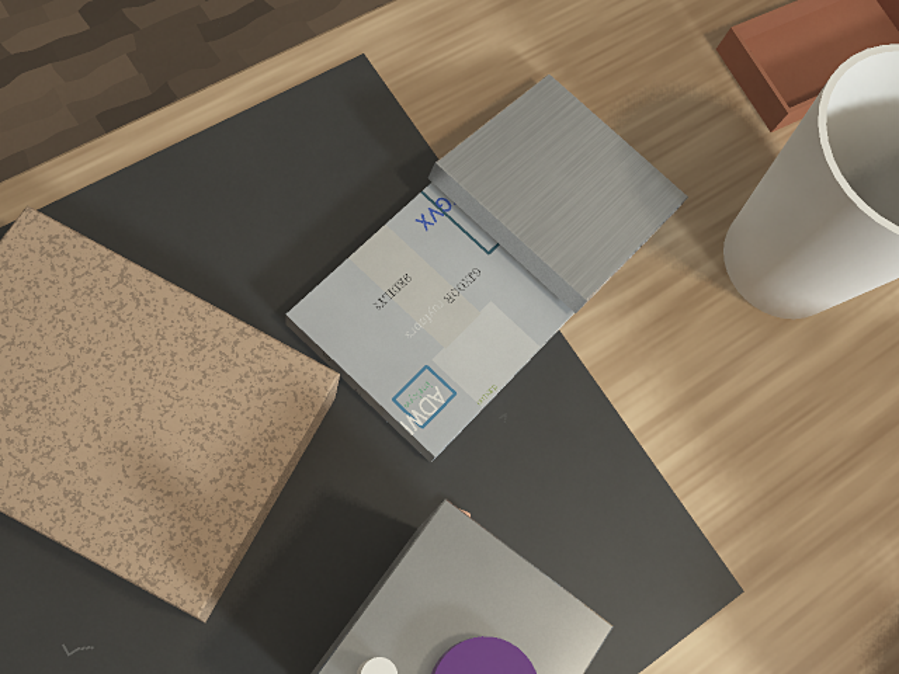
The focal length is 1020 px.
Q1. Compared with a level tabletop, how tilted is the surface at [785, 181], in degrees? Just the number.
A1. 83

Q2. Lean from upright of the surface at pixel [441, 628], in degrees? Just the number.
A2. 90

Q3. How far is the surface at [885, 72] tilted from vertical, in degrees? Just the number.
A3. 6

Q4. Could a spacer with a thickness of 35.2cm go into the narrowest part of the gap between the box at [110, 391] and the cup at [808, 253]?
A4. No.

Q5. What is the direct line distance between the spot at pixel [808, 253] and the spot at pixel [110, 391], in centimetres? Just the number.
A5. 26.4

